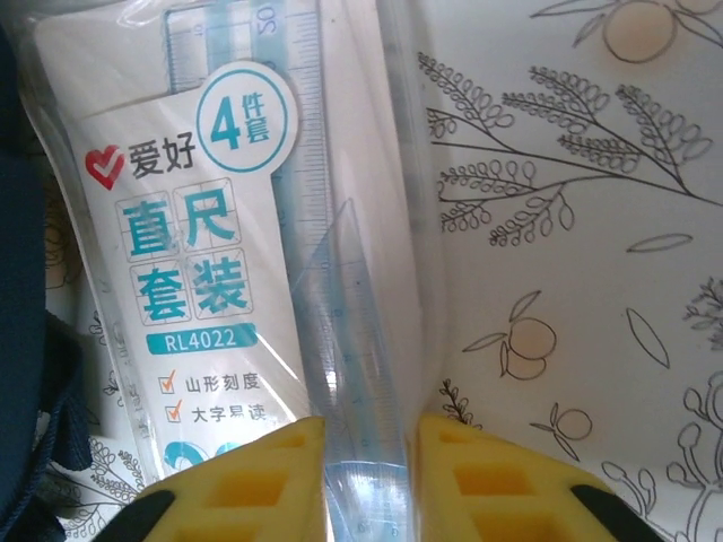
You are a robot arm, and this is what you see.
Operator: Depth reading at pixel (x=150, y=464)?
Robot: The camera is 11.6 cm from pixel (x=150, y=464).
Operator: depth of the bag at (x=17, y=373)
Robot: I'd estimate 8.7 cm.
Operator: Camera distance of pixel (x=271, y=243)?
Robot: Looks like 9.8 cm.
